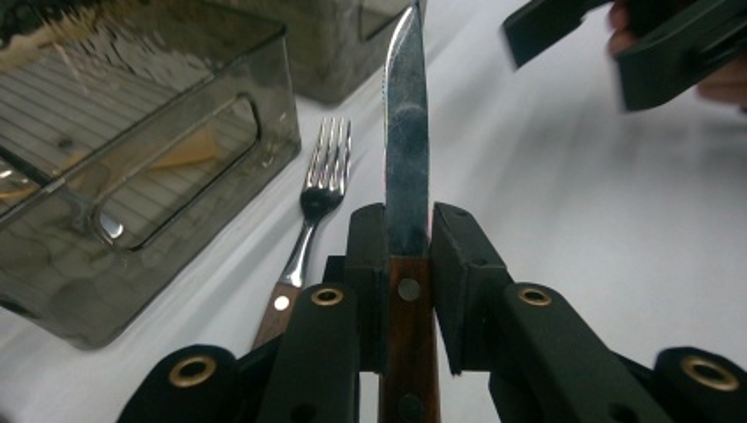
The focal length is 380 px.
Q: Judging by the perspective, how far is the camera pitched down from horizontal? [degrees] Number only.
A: 52
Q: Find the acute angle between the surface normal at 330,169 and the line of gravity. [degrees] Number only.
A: 1
